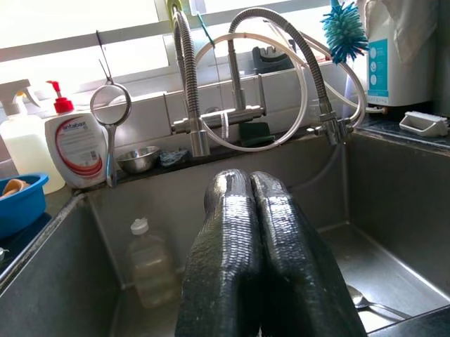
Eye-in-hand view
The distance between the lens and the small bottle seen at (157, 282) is 51cm.
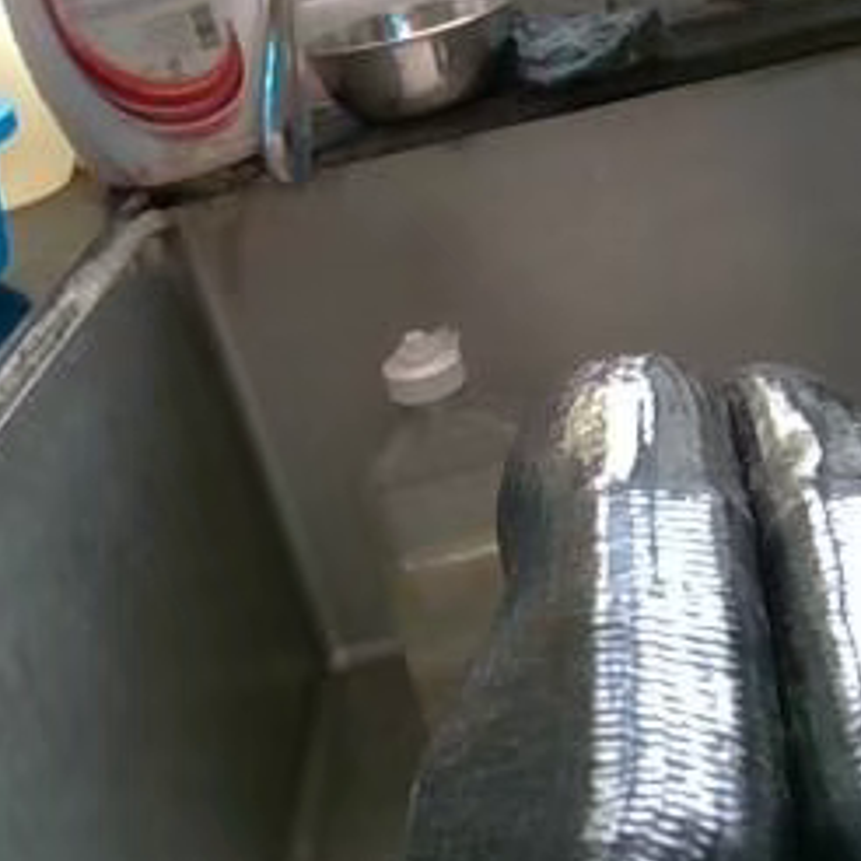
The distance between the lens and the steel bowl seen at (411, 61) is 53cm.
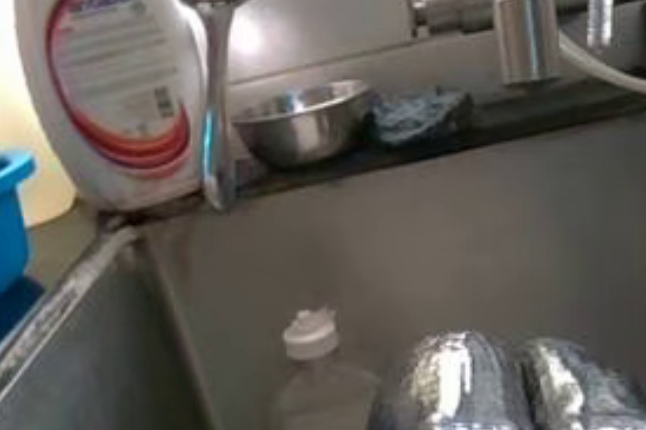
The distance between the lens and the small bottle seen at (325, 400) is 51cm.
